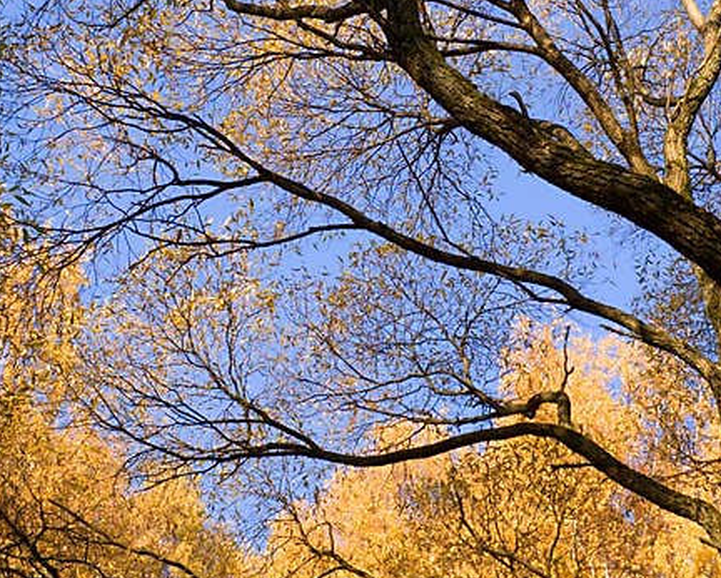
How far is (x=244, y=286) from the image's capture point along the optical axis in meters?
8.69

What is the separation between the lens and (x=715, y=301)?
777 cm

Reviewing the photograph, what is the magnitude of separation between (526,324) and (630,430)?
22.9 feet

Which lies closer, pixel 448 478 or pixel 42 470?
pixel 448 478

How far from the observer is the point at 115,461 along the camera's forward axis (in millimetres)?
12845

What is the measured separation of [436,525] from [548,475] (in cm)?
159

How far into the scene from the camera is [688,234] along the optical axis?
5.22m

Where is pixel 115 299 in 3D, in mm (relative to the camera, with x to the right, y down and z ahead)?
(-1757, 75, 8525)

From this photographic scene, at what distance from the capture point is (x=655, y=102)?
897 cm

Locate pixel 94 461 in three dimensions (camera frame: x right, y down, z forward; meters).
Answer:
(-3.31, 2.14, 14.89)

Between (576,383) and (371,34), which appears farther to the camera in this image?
(576,383)

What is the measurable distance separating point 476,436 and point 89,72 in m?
3.43

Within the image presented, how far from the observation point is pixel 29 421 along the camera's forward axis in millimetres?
12621

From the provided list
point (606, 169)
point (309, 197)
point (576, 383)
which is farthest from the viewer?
point (576, 383)

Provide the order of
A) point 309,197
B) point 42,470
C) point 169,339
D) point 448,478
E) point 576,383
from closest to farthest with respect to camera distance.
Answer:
point 309,197 < point 169,339 < point 448,478 < point 42,470 < point 576,383

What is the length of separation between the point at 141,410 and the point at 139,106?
2.06m

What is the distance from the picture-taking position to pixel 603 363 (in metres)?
18.6

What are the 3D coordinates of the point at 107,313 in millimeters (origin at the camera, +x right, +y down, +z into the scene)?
(-1842, 173, 8647)

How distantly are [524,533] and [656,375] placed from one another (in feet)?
6.60

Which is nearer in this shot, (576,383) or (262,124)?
(262,124)

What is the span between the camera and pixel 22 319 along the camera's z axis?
25.2 ft

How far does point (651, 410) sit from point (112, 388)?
640cm

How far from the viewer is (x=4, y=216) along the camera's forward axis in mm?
7189
